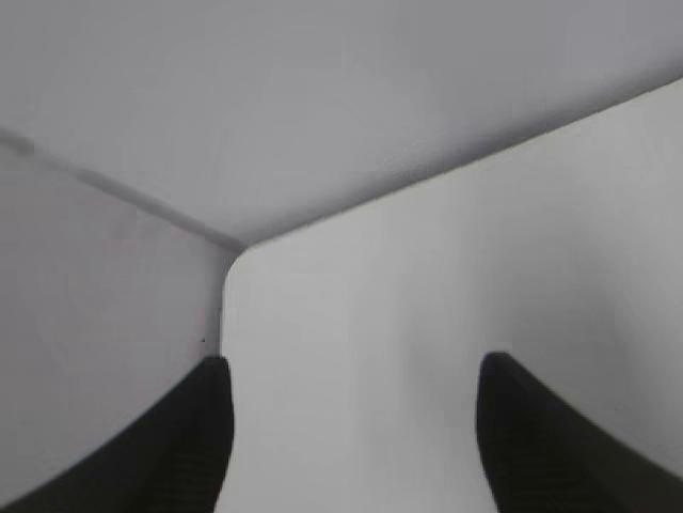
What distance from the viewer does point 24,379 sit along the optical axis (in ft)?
1.009

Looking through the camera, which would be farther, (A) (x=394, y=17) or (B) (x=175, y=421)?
(A) (x=394, y=17)

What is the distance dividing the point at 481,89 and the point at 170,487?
0.242 meters

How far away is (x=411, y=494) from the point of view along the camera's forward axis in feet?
0.835

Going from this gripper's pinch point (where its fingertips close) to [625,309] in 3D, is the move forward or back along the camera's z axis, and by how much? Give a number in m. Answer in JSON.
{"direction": "forward", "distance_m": 0.107}

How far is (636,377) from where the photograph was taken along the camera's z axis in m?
0.215

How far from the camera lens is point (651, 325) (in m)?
0.219

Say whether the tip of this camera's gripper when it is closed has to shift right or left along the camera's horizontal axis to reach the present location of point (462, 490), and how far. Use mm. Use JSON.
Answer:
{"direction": "right", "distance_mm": 52}

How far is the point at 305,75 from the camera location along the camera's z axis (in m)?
0.262

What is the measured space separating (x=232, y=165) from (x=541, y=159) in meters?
0.183

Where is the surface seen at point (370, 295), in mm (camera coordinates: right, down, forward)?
(18, 34, 318)

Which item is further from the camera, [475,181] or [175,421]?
[475,181]

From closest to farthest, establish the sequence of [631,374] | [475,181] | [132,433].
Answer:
[132,433], [631,374], [475,181]

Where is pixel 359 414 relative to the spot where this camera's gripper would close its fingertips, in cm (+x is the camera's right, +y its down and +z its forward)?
(0.7, 6.1, 17.1)

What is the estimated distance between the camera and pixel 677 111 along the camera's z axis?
243 mm

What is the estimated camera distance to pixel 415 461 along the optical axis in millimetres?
259

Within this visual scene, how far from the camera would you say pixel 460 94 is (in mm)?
275

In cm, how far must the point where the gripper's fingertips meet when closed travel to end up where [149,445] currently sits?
4.9

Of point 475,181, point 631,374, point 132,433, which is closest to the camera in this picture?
point 132,433

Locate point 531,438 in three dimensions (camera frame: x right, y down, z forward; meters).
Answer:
(0.032, 0.034, 0.089)

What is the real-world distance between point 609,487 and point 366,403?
0.751ft

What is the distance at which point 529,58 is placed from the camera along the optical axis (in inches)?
10.02

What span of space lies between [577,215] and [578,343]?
0.203 feet

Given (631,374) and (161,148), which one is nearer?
(631,374)

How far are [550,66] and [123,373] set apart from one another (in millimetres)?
322

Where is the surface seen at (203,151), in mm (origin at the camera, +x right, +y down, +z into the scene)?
(-84, -53, 318)
